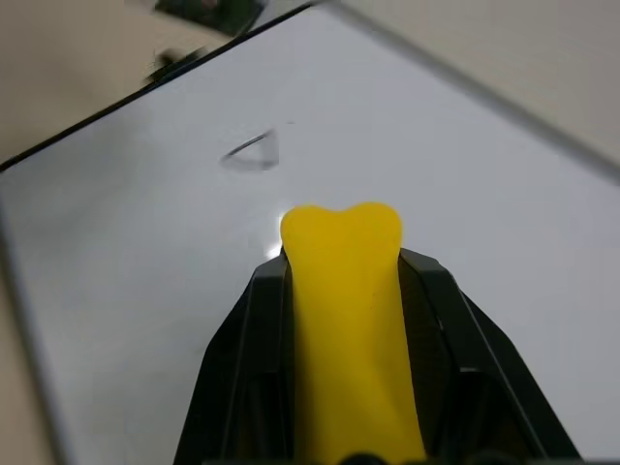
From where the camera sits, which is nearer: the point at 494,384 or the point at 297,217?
the point at 494,384

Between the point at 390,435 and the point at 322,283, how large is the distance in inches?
1.37

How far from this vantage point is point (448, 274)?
81 mm

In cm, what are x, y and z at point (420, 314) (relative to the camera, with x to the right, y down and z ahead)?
(2.2, 1.6, 7.4)

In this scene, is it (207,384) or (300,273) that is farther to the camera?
(300,273)

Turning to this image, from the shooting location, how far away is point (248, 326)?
6.7 cm

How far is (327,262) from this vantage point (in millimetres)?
94

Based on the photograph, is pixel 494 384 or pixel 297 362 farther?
pixel 297 362

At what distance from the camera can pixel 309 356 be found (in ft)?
0.269

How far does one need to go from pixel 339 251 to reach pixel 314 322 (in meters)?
0.019

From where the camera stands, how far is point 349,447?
75 millimetres

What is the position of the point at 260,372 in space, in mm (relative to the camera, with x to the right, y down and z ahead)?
(-7, 22, 60)

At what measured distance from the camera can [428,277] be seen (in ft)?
0.257

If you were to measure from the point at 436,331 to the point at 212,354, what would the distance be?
39 mm

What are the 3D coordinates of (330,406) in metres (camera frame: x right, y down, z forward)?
(0.005, 0.036, 0.078)

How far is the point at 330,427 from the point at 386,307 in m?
0.028

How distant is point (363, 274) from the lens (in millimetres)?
92

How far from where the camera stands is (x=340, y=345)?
83 millimetres

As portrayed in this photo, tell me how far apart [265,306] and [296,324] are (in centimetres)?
1.7

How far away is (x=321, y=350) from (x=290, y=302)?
1.2 centimetres

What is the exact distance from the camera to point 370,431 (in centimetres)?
7.5
